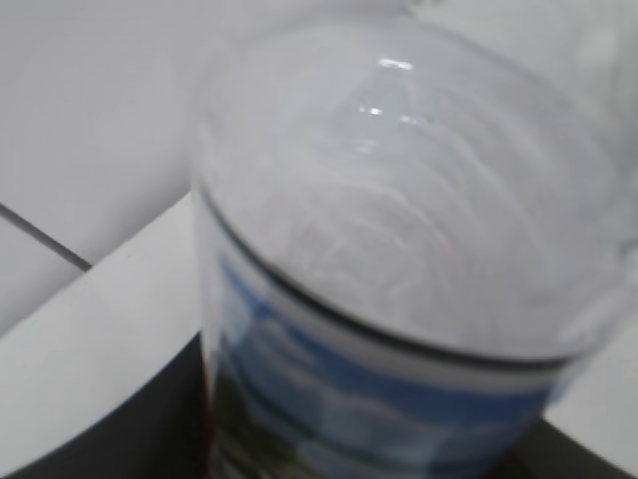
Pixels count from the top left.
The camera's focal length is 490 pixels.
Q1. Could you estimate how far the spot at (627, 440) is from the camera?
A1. ~20.7cm

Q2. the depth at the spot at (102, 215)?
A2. ~34.6cm

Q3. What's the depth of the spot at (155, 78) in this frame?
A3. ~31.1cm

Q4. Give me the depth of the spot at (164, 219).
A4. ~35.2cm

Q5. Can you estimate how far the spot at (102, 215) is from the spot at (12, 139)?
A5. ~8.3cm

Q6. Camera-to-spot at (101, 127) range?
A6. ~30.7cm

